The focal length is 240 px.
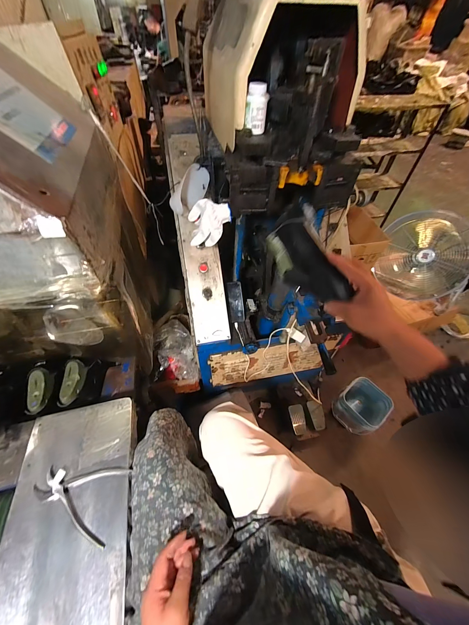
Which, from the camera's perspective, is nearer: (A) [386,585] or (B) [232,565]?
(A) [386,585]

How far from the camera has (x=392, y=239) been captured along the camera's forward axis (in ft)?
4.94

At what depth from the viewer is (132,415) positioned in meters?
0.59

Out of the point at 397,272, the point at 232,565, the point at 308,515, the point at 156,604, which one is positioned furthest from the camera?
the point at 397,272

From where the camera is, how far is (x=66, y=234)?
1.232 feet

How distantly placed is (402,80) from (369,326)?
233.1 centimetres

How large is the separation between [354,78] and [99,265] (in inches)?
28.43

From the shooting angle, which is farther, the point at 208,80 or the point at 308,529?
the point at 208,80

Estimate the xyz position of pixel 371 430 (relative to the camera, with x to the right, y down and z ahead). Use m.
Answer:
(0.673, 0.578, 1.185)

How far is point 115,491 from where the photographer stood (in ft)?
1.60

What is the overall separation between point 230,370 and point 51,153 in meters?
0.87

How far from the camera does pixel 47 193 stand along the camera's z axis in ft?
1.22

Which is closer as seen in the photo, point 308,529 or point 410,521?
point 308,529

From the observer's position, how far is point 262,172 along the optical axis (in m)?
0.61

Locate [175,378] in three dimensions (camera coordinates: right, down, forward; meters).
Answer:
(-0.256, 0.288, 1.055)

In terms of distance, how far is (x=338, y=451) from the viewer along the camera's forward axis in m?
1.25

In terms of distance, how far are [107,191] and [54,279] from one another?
0.30 metres

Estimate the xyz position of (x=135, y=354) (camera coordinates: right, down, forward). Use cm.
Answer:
(-32.2, 13.6, 78.2)

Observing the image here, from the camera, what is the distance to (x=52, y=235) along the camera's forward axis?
14.52 inches

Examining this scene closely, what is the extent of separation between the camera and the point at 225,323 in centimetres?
87.8

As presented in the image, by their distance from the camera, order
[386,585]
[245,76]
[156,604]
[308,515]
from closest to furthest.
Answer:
[386,585] < [156,604] < [308,515] < [245,76]

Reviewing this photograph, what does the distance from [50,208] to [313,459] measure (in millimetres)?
1417

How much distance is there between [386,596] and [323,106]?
761mm
